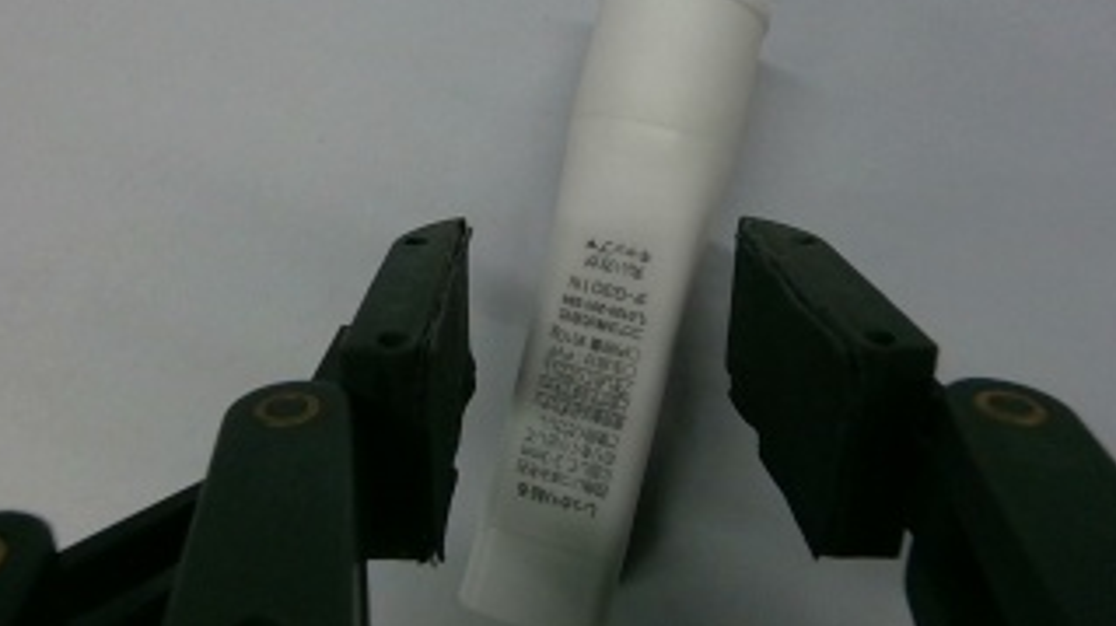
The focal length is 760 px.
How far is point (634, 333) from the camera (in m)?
0.098
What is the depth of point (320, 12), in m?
0.131
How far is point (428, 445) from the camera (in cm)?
7.0
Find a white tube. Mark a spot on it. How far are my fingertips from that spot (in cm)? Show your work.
Where the fingertips would meet: pixel (597, 271), depth: about 11.2 cm
White tube: pixel (680, 26), depth: about 9.9 cm
Ahead = object depth - fingertip depth = 9.9 - 11.2 = -1.3 cm
Right of the fingertips: about 1.0 cm
Down from the fingertips: about -3.3 cm
Total distance = sqrt(ahead^2 + right^2 + down^2) = sqrt((-1.3)^2 + 1.0^2 + (-3.3)^2) = 3.7 cm
